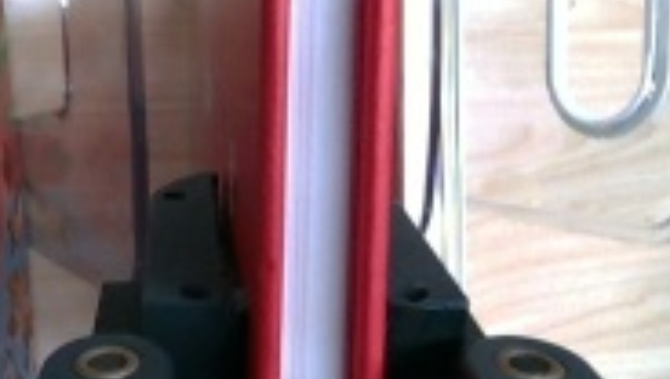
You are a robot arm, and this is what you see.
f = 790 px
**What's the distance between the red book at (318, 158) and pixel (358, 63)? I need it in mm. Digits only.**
9

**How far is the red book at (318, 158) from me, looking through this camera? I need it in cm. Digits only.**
7.4

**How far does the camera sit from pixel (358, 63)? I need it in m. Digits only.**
0.074

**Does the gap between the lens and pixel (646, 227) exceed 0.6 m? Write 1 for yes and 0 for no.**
0

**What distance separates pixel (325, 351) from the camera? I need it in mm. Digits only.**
76

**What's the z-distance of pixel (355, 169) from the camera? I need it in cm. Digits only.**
7.5

